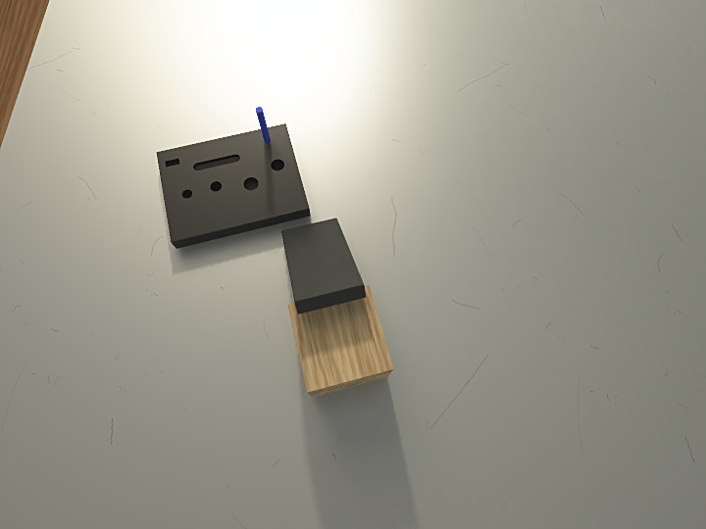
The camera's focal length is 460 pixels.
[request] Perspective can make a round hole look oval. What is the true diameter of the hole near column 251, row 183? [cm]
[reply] 1
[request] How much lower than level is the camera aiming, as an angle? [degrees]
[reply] 70
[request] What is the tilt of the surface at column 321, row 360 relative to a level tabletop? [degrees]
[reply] 0
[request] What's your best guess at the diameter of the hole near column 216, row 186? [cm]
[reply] 1
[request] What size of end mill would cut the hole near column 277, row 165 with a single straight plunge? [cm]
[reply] 1
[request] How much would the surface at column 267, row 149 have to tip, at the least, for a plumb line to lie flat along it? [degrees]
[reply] 90
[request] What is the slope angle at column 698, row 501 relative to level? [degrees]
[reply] 0
